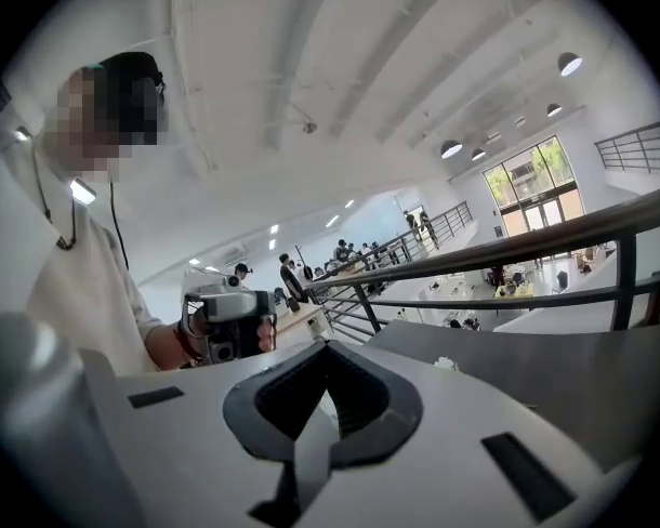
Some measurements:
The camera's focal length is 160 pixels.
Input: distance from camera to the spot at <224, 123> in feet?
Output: 4.8 feet
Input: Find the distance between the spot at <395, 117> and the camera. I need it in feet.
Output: 8.6 feet
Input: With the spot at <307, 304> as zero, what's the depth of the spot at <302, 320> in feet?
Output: -1.5 feet
